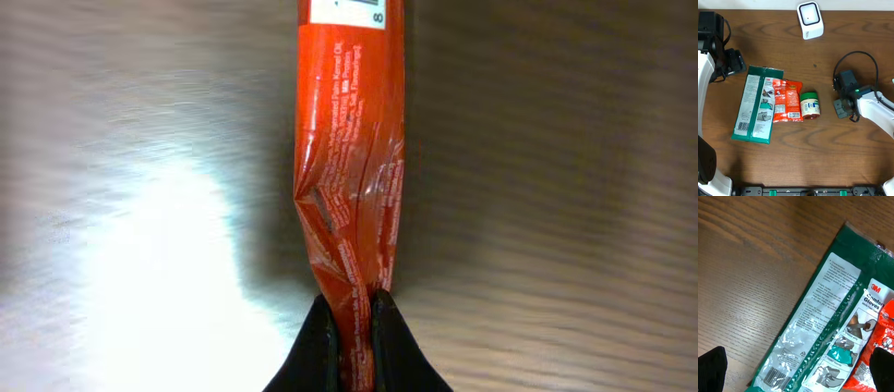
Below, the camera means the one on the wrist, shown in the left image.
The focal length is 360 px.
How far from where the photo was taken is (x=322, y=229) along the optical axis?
8.0 centimetres

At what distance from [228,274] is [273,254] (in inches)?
0.54

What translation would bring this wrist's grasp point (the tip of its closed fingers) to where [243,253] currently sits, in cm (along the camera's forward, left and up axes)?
(0.1, 2.7, 1.9)

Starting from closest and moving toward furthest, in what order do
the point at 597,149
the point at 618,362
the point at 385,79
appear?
the point at 385,79 < the point at 597,149 < the point at 618,362

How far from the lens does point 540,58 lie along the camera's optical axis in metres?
0.09

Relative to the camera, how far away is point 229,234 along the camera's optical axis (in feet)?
0.31

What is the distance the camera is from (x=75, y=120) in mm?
83

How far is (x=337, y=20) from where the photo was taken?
0.238 ft

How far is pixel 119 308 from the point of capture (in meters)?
0.10

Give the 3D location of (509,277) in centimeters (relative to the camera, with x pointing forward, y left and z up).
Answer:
(10.6, -4.9, -2.5)

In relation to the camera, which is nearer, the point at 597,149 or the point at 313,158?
the point at 313,158

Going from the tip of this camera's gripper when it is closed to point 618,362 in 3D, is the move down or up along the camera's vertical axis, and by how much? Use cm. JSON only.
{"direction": "down", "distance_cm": 2.2}

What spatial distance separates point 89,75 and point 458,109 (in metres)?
0.09

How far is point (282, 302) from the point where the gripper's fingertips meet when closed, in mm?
19

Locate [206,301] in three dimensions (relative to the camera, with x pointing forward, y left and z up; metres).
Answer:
(0.098, 0.039, -0.030)

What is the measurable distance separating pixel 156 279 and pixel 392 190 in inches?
2.67

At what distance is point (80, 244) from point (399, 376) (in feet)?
0.28

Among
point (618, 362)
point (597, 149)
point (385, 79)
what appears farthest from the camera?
point (618, 362)

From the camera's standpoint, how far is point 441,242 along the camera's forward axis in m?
0.10

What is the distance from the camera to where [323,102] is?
7.5 cm

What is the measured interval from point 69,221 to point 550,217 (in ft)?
0.43

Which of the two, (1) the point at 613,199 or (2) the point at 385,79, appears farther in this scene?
(1) the point at 613,199

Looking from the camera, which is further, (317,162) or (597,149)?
(597,149)

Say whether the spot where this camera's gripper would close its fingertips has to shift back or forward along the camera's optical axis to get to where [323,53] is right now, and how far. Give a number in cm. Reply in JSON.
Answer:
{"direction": "back", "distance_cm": 2.1}

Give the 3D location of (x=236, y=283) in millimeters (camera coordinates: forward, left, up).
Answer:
(98, 30, -25)

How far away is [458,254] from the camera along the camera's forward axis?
10.2 cm

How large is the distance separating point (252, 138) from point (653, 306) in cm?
13.6
